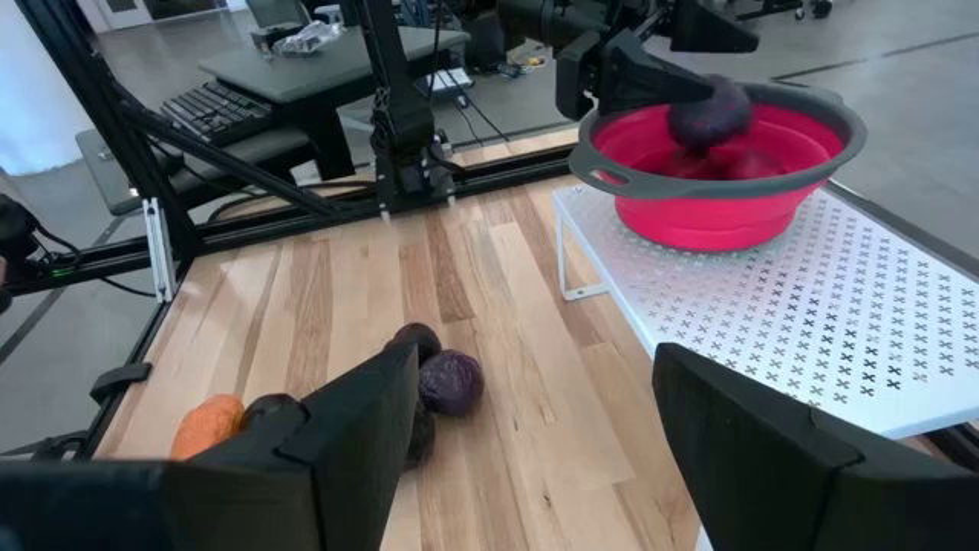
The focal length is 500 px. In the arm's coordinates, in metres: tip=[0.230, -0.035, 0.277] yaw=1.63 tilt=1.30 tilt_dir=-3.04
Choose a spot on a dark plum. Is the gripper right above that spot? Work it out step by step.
Dark plum: pixel (712, 114)
Where the gripper would land: below the picture
Gap right in the picture ≈ 0.146 m
Gap up in the picture ≈ 0.289 m
Picture right, in the arm's axes = (cos(yaw), sin(yaw)) = (cos(1.63), sin(1.63)) = (-0.059, 0.998)
Picture up, in the arm's axes = (-sin(yaw), cos(yaw)) = (-0.998, -0.059)
Move = gap right × picture right + gap up × picture up = 0.146 × (-0.059, 0.998) + 0.289 × (-0.998, -0.059) = (-0.297, 0.129) m
New position = tip + move = (0.230, -0.035) + (-0.297, 0.129) = (-0.067, 0.094) m
Distance to move = √((-0.297)² + 0.129²) = 0.324 m
Lined up (within 0.02 m)? 0.324 ≥ 0.02, so no
